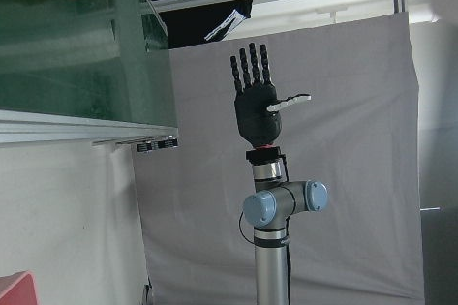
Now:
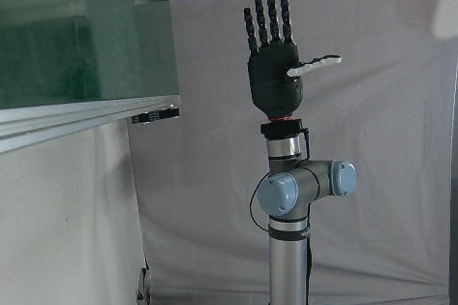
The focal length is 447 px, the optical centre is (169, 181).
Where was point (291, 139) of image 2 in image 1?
[273, 164]
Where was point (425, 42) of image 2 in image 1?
[389, 82]
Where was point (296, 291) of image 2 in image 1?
[279, 293]
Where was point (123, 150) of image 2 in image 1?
[129, 177]
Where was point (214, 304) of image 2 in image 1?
out of view
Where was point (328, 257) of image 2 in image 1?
[314, 273]
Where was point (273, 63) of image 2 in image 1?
[255, 101]
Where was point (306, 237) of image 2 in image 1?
[285, 245]
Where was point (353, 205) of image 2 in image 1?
[334, 226]
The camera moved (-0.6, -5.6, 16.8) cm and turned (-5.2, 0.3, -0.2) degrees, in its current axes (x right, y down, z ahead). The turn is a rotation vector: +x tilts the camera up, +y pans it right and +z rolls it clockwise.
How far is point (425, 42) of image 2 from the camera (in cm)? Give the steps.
Same point in image 1: (389, 82)
Lens distortion: small
Corrected for the turn = (389, 82) rotated by (5.2, -0.3, 0.2) degrees = (392, 40)
Disparity in x = 392 − 425 = -33 px
Pixels from centre = 392 − 169 = 223 px
Depth = (focal length × move right − pixels from centre × move ahead) ÷ disparity = (447 × (-0.6) − 223 × 16.8) ÷ (-33) = (-268.2 − 3746.4) ÷ (-33) = -4014.6 ÷ (-33) = 121.7 cm
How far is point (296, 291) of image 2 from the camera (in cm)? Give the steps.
Same point in image 1: (279, 293)
Lens distortion: small
Corrected for the turn = (279, 293) rotated by (5.2, -0.3, 0.2) degrees = (274, 251)
Disparity in y = 251 − 291 = -40 px
Pixels from centre = 251 − 181 = 70 px
Depth = (focal length × move down − pixels from centre × move ahead) ÷ disparity = (447 × (-5.6) − 70 × 16.8) ÷ (-40) = (-2503.2 − 1176) ÷ (-40) = -3679.2 ÷ (-40) = 92.0 cm
